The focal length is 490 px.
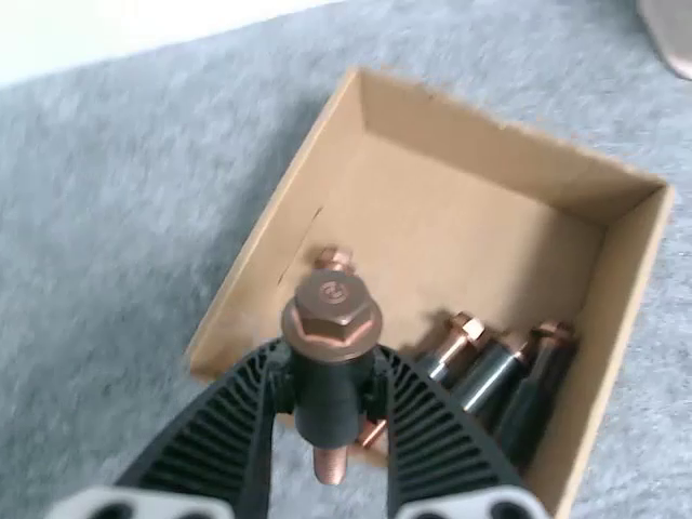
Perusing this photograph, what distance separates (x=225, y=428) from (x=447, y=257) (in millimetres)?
181

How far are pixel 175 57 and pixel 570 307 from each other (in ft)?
0.895

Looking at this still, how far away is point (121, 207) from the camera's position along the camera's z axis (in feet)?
0.908

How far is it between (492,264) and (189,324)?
0.523 feet

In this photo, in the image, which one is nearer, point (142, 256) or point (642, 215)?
point (642, 215)

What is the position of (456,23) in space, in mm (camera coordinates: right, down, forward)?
(61, -147, 304)

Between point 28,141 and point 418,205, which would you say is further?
point 28,141

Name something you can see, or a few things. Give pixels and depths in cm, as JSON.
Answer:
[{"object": "box", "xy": [477, 161], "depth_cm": 25.5}, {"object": "dark sleeve", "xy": [327, 400], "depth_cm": 10.6}]

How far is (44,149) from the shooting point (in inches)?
11.44

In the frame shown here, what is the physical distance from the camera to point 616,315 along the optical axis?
0.199 metres

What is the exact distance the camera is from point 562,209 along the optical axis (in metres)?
0.257

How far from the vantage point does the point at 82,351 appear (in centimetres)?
25.2

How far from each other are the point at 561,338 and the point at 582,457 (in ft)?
0.198

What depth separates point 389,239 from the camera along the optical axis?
0.260 meters

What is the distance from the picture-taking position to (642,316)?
0.787ft

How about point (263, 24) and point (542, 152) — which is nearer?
point (542, 152)

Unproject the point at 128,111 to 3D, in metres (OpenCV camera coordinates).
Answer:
(-0.139, -0.089, 0.296)

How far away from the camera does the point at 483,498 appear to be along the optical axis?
0.074 metres
